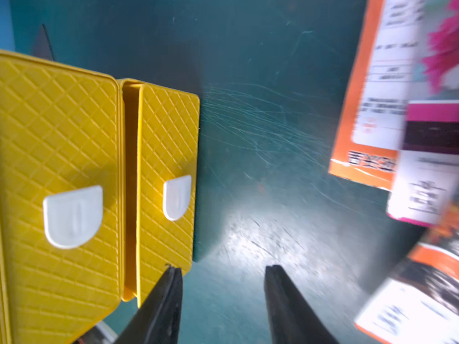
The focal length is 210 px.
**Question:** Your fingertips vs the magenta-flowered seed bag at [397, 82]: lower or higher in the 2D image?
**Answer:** In the 2D image, the fingertips appear lower than the magenta-flowered seed bag at [397, 82].

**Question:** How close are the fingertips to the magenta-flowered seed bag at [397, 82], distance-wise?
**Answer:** Distance from the fingertips to the magenta-flowered seed bag at [397, 82]: 14.9 cm.

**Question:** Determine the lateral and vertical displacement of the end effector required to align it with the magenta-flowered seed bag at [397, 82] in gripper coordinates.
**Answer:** The gripper should go 10.6 cm right and 7.2 cm up.

